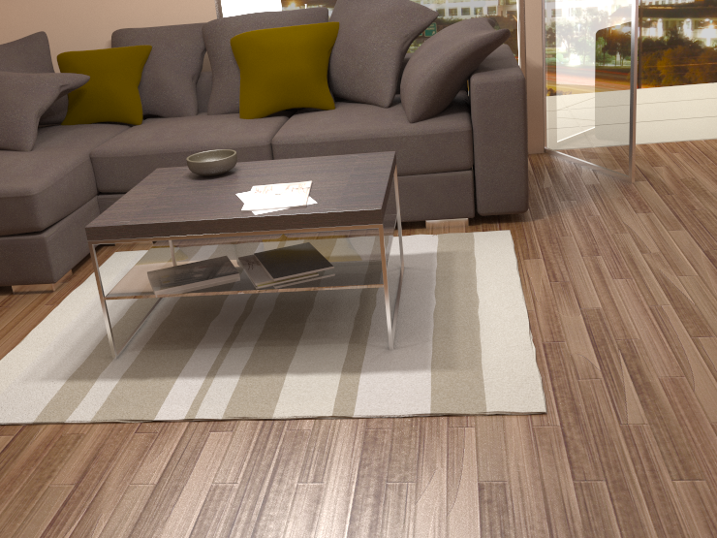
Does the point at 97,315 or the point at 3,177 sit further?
the point at 3,177

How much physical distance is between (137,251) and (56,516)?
2335mm

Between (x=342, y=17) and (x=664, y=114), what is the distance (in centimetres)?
278

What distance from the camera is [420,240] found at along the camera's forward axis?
435 cm

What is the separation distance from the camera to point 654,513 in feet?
7.34

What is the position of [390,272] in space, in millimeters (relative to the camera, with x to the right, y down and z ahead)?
(148, 18, 3958)

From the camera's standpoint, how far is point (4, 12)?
226 inches

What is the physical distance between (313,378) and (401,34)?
7.76 feet

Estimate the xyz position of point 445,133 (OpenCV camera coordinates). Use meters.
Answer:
(0.43, -0.68, 4.30)

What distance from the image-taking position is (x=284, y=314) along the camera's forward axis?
142 inches

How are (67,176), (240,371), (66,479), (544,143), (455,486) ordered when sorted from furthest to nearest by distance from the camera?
(544,143) > (67,176) > (240,371) > (66,479) > (455,486)

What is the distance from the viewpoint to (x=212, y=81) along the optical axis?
5321 mm

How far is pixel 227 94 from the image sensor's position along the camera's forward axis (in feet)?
16.7

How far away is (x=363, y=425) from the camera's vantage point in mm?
2756

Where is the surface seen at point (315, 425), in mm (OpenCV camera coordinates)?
(-140, 505, 2781)

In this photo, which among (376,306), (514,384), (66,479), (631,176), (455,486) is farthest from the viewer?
(631,176)

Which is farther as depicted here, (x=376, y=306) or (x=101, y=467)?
(x=376, y=306)

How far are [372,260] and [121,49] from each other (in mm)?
2725

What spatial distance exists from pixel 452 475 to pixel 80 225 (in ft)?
8.90

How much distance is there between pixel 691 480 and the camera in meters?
2.35

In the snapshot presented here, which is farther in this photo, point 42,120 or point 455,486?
point 42,120

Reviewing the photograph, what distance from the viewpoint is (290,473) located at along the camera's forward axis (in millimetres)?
2536

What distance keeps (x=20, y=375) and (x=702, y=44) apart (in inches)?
311
